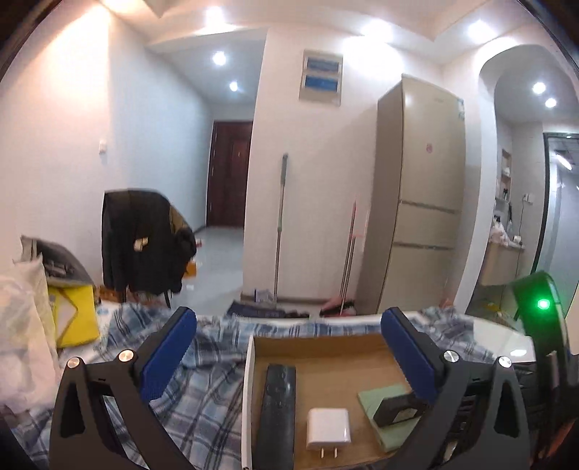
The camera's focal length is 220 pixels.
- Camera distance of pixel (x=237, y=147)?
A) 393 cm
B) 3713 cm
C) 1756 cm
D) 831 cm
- A) 393 cm
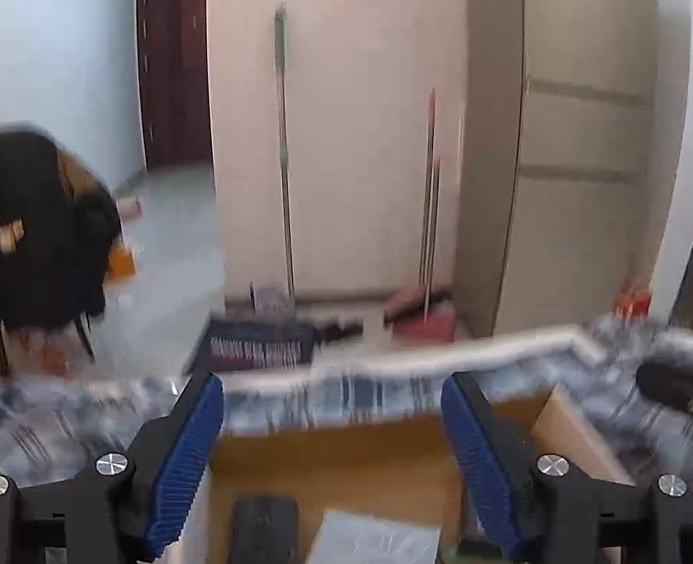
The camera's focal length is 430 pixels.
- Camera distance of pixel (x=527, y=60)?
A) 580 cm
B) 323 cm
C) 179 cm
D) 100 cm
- D) 100 cm
